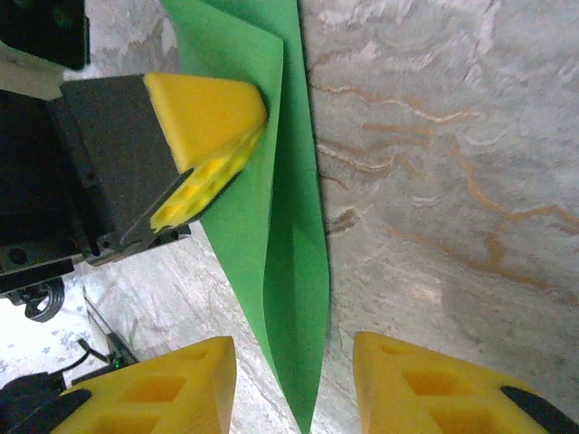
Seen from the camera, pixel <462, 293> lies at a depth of 3.7 in.
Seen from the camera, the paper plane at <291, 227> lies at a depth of 5.5 in.
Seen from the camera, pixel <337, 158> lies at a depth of 4.6 in.
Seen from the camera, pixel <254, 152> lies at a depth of 5.8 in.
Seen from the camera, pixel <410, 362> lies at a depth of 2.9 in.
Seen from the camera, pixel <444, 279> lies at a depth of 3.8 in.
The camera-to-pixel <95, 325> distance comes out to 25.3 in.
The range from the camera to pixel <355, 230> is 4.6 in.
